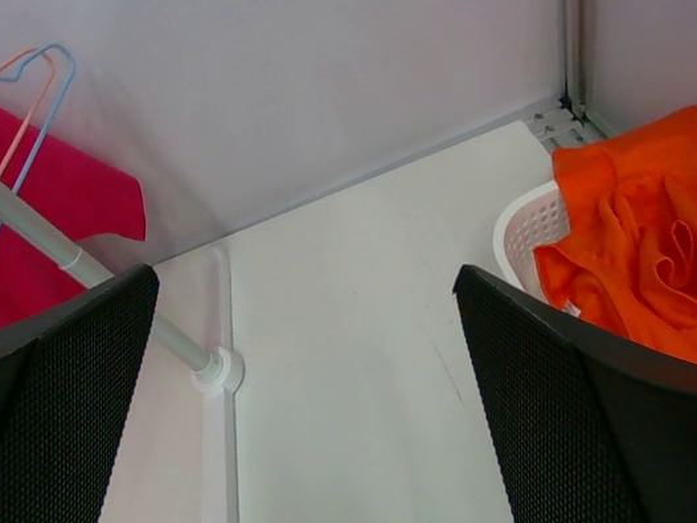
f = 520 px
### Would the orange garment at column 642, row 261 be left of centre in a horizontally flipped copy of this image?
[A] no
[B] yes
B

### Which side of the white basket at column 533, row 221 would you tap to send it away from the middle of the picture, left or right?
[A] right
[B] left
B

